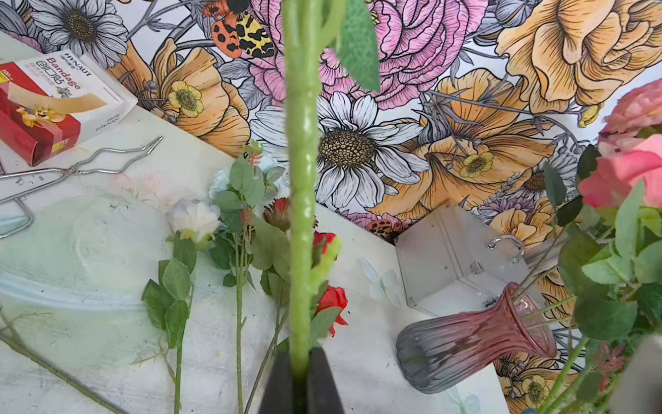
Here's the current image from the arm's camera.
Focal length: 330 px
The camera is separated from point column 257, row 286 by 49cm.
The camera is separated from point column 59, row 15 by 41cm.
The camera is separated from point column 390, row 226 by 79cm.
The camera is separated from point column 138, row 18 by 43cm.
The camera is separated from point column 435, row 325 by 59cm.
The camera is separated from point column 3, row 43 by 40cm.
